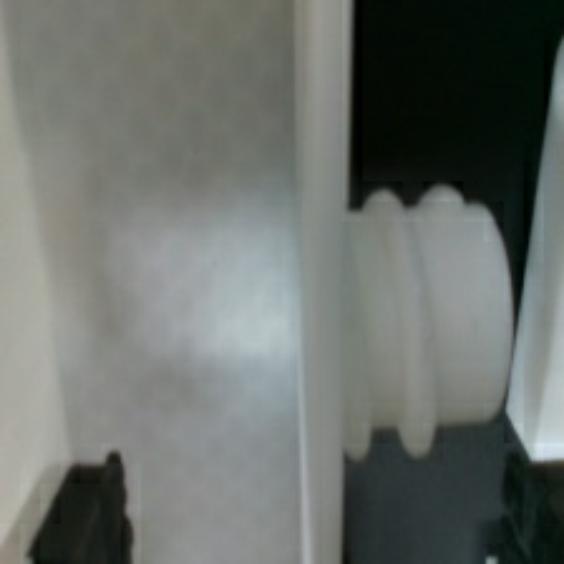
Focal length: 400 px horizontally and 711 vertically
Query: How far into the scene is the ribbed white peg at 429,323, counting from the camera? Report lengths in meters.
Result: 0.057 meters
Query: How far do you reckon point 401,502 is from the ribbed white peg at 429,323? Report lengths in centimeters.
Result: 6.5 centimeters
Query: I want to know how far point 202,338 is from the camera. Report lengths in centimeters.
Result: 9.7 centimeters
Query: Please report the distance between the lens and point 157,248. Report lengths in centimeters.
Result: 9.1 centimeters
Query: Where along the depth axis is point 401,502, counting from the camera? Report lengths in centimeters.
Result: 11.3 centimeters
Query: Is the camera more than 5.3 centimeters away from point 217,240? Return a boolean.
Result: true
